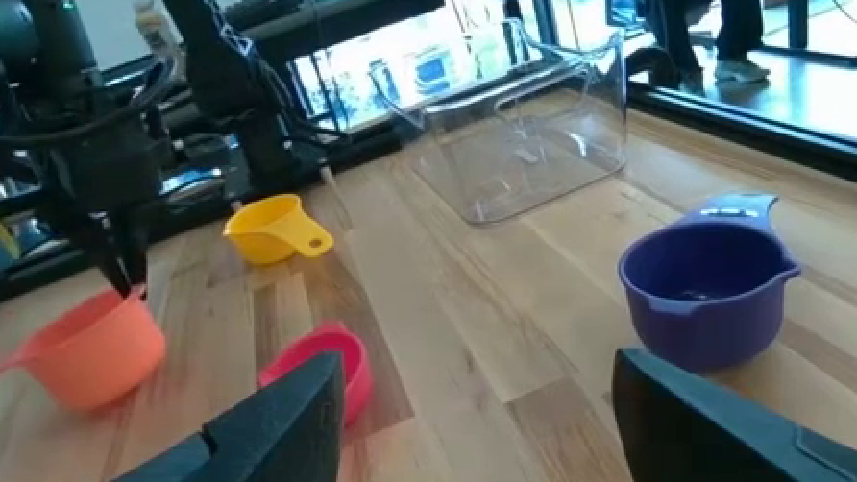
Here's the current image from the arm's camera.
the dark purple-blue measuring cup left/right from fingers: 138 millimeters to the right.
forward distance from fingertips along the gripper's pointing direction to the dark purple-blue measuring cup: 216 millimeters.
